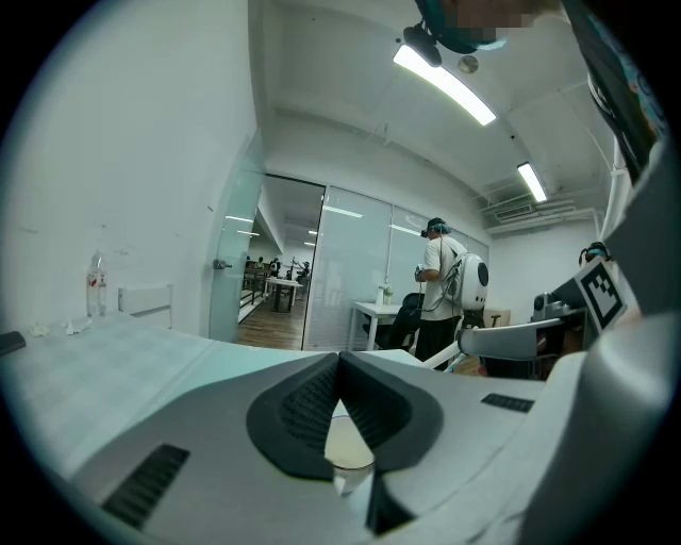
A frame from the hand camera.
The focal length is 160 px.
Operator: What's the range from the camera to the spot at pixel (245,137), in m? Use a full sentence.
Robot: Along the camera's viewing axis, the spot at pixel (245,137) is 1.097 metres out.
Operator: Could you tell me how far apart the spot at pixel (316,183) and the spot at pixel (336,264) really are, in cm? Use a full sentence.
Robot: The direct distance between the spot at pixel (316,183) and the spot at pixel (336,264) works out to 117.9 centimetres.
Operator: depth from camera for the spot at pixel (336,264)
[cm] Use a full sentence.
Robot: The distance from the camera to the spot at pixel (336,264) is 214.7 centimetres.
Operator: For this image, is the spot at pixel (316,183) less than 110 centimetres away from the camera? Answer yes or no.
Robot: No
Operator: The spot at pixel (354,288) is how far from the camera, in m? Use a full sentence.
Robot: Looking through the camera, the spot at pixel (354,288) is about 2.215 metres away.
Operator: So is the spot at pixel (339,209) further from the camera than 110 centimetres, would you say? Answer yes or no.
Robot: Yes
